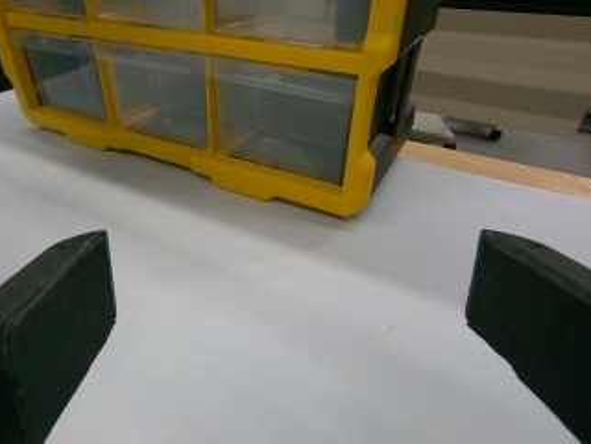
Which sits further from the lens, the surface at (x=329, y=187) or the surface at (x=425, y=91)?
The surface at (x=425, y=91) is more distant.

Which is the closer of the two, the surface at (x=130, y=208) or the surface at (x=484, y=111)?
The nearer one is the surface at (x=130, y=208).

Give me the difference in range between the surface at (x=30, y=74) and the surface at (x=215, y=370), the first being farther. A rough figure will do.
Approximately 206mm.

Estimate how far from the lens the surface at (x=447, y=261) is. A rough figure will do.
277mm from the camera.

Say how far the surface at (x=425, y=91) is from the surface at (x=215, y=370). A rough figure will do.
1329mm or so.

